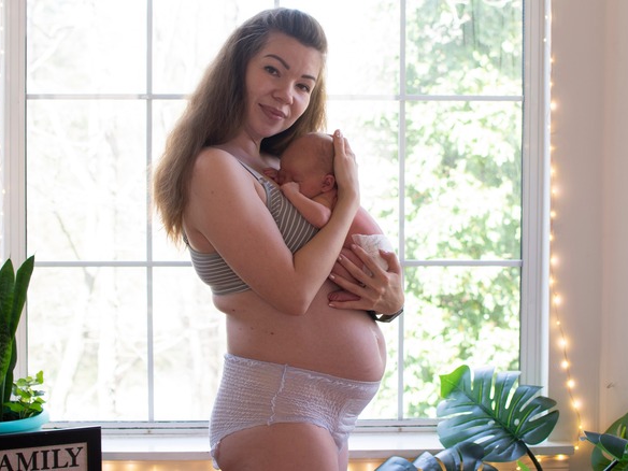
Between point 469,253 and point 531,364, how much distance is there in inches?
15.7

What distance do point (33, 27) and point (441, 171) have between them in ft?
4.35

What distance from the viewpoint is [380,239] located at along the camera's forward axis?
5.60ft

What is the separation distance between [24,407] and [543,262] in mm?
1565

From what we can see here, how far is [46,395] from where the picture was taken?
7.86 feet

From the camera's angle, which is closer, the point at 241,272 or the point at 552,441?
the point at 241,272

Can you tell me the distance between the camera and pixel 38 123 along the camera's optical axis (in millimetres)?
2367

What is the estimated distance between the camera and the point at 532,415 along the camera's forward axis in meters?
2.22

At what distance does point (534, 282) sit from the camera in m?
2.46

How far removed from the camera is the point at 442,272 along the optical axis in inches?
97.5

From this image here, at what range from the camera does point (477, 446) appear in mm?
2144

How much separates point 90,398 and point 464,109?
147 cm

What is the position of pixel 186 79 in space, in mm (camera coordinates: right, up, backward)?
(-392, 481, -2398)

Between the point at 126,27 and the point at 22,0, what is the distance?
1.01ft

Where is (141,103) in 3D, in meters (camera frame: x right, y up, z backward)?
(-0.53, 0.40, -2.39)

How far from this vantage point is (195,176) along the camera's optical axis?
1538 mm

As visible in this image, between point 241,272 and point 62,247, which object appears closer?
point 241,272

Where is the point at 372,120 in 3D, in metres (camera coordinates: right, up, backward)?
(0.18, 0.36, -2.45)

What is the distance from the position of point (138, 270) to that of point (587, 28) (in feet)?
5.07

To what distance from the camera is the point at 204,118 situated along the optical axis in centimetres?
167
